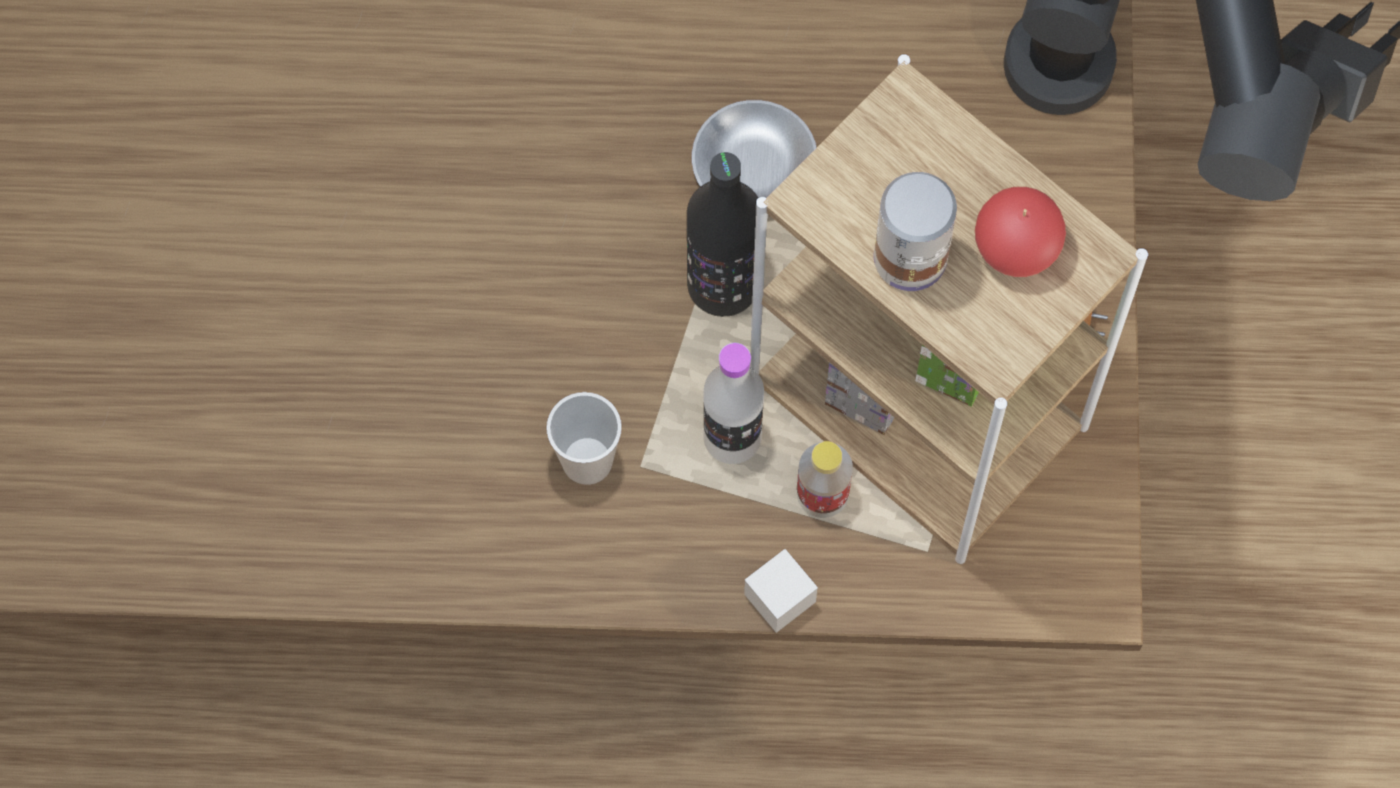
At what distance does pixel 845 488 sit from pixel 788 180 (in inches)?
17.13

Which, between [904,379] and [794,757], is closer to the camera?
[904,379]

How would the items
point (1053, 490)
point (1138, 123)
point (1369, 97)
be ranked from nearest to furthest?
1. point (1369, 97)
2. point (1053, 490)
3. point (1138, 123)

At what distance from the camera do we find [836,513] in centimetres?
331.5

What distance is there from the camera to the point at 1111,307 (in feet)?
11.148

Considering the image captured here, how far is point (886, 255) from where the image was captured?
9.333 ft

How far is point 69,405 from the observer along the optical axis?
3.360 meters

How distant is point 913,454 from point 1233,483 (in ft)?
2.598

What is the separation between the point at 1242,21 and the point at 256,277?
109.1cm

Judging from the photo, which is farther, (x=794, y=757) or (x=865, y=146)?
(x=794, y=757)

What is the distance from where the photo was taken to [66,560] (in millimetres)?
3303

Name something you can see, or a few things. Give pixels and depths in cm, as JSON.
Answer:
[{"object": "can", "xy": [914, 231], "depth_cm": 278.6}, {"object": "bottle", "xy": [722, 240], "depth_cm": 320.9}]

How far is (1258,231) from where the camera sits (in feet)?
13.442

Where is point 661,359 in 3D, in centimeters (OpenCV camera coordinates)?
(-4.0, -3.6, 337.8)

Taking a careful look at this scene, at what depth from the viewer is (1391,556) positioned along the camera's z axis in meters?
3.951

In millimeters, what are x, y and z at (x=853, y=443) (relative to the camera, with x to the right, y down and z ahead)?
(157, 51, 3327)

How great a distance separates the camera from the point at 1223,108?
2947mm

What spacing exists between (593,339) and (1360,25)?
33.13 inches
